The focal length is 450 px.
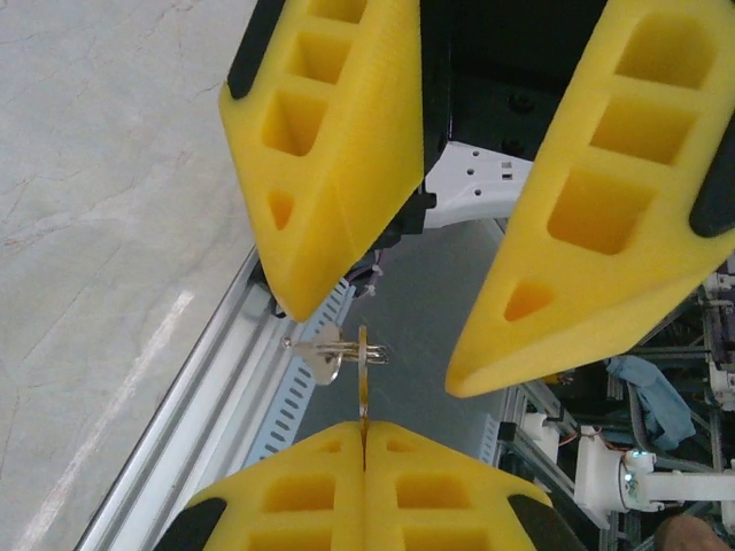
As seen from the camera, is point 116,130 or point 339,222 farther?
point 116,130

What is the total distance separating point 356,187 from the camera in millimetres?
83

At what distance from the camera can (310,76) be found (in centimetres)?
8.2

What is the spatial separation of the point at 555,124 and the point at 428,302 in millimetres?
567

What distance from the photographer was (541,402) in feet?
2.640

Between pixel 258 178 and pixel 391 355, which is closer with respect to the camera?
pixel 258 178

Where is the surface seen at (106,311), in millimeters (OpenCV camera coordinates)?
(-184, 25, 324)

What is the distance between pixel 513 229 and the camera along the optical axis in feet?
0.200

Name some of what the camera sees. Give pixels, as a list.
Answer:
- silver key (325, 358)
- thin brass key (363, 404)
- key ring (345, 344)

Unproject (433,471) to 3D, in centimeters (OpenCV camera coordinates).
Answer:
(1.1, 3.0, 7.0)

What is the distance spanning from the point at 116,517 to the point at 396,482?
32.9 cm

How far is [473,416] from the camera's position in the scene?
26.17 inches

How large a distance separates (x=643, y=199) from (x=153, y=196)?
0.369 metres

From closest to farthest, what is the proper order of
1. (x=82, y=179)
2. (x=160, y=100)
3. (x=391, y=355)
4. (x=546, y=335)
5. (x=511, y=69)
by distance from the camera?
1. (x=546, y=335)
2. (x=511, y=69)
3. (x=82, y=179)
4. (x=160, y=100)
5. (x=391, y=355)

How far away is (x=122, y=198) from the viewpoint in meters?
0.342

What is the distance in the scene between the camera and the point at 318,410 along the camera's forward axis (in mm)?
454

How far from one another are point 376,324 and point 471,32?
17.58 inches

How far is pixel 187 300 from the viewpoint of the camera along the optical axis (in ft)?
1.215
